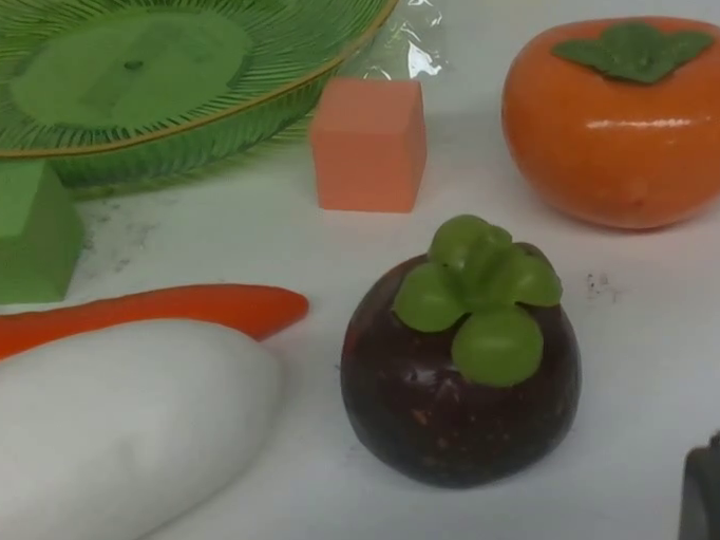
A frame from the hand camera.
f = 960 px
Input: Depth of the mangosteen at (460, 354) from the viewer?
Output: 22 cm
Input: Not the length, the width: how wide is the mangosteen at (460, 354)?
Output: 6 cm
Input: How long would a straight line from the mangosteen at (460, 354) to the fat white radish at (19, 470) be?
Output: 10 cm
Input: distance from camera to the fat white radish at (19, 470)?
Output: 21 cm
